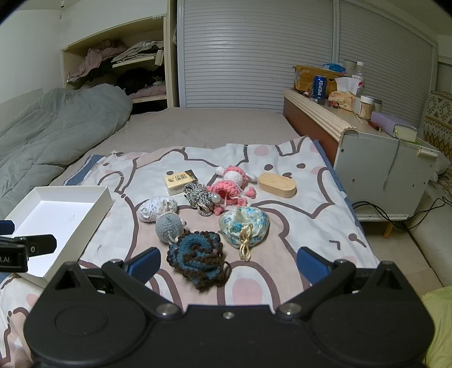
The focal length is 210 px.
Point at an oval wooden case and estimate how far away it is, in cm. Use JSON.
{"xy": [280, 185], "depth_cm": 45.4}
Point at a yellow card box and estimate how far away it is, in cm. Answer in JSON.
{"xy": [175, 182], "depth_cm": 47.0}
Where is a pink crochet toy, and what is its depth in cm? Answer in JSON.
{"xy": [236, 179], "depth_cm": 45.4}
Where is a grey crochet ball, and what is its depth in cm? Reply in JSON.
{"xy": [168, 225], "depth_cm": 33.6}
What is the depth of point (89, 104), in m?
0.841
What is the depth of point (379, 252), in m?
0.581
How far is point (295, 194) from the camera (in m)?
0.455
